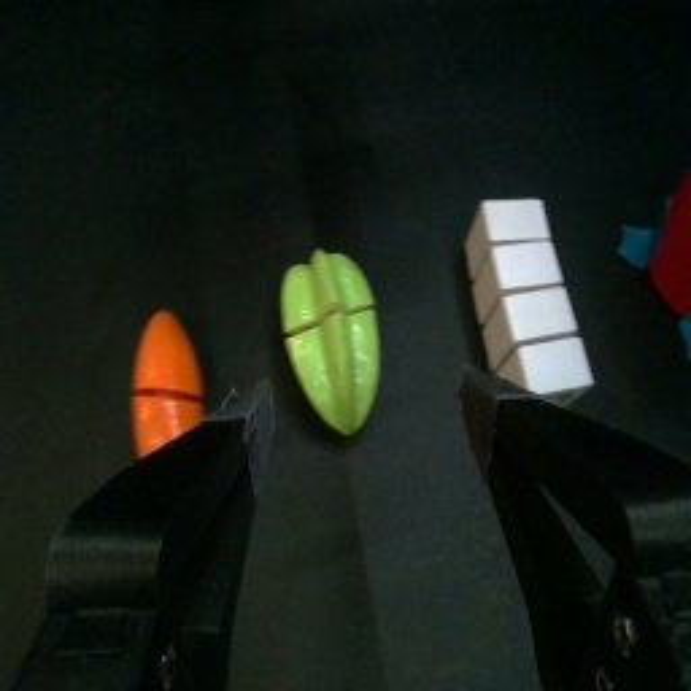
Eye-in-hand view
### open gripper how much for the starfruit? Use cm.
I'd say 4.8 centimeters.

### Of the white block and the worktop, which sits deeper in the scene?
It would be the worktop.

